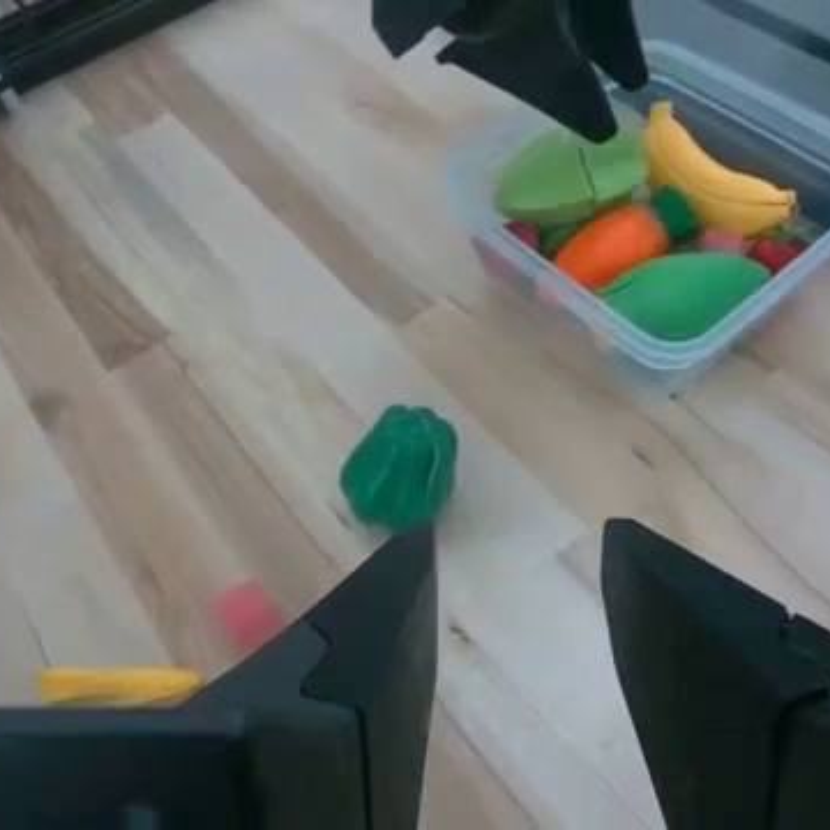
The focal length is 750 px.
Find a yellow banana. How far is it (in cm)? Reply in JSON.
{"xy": [741, 206], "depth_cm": 38.6}
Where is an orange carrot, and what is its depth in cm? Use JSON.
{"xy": [635, 231], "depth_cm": 37.8}
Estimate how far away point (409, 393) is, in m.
0.384
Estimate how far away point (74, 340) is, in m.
0.423
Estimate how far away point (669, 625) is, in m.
0.080
